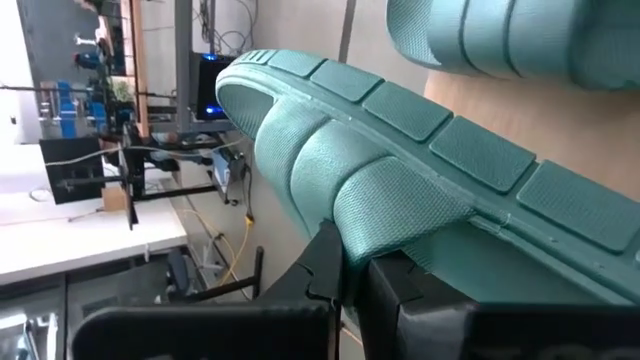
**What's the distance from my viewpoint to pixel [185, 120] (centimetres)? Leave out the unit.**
273.5

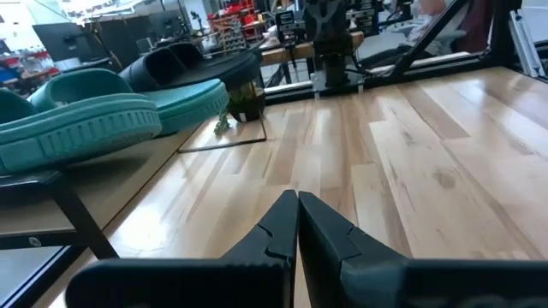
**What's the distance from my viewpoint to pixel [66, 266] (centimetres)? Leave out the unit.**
35.5

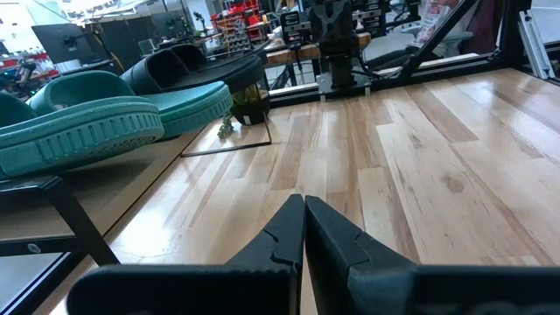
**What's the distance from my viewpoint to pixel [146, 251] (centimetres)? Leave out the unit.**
36.4

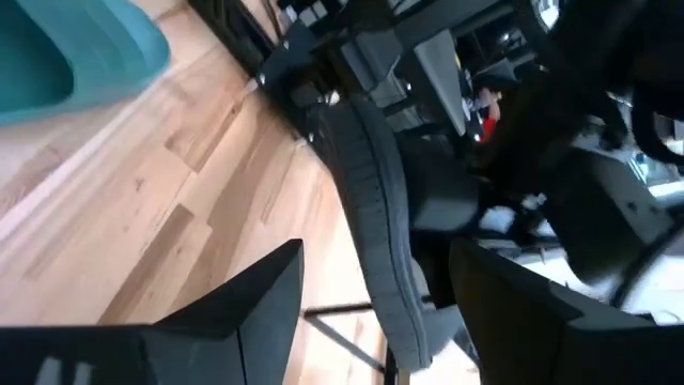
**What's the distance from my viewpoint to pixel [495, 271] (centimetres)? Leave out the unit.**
8.0

